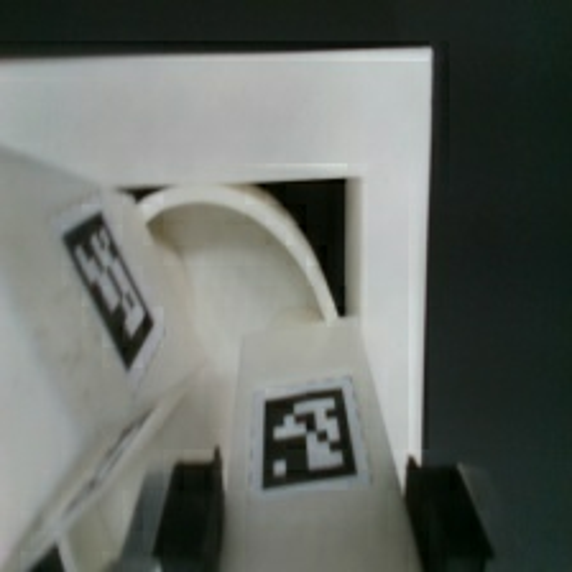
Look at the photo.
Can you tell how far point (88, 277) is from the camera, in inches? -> 3.8in.
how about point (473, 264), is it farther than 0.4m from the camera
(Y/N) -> N.
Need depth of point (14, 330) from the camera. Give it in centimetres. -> 7.1cm.
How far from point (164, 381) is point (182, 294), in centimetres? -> 4.0cm.
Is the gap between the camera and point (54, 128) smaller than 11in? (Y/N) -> Y.
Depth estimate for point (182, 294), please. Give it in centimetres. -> 14.7cm.
